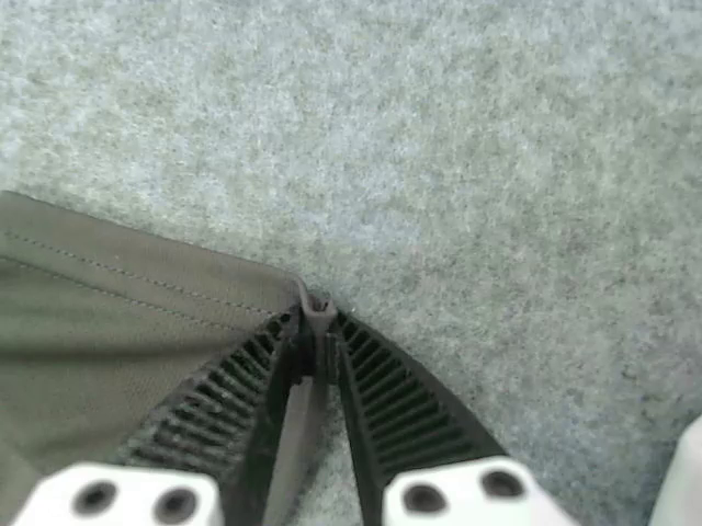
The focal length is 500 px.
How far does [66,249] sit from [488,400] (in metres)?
0.121

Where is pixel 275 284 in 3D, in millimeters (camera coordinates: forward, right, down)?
(133, -19, 7)

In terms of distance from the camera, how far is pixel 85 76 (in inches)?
5.39

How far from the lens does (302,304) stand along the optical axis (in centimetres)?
12.9

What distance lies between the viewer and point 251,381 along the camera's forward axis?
0.334ft

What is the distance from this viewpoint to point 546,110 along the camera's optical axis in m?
0.126

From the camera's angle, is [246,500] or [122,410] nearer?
[246,500]

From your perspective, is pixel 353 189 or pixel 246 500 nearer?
pixel 246 500

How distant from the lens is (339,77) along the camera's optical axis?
13.0 centimetres

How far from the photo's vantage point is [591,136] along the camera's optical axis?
0.411 feet

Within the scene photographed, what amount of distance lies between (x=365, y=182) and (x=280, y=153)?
24 mm

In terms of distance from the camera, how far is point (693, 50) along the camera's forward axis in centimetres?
12.2

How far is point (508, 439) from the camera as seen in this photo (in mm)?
132

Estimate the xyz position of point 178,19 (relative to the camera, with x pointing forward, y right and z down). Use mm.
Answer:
(133, -45, -63)

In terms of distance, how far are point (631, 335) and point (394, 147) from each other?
0.254ft

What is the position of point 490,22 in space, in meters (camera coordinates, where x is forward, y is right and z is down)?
(0.126, 0.036, -0.059)

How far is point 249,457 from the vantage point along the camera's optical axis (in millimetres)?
85

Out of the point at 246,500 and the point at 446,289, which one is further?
the point at 446,289

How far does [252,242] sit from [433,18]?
0.075 meters

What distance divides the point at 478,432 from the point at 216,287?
0.253 ft

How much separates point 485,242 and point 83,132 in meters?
0.113
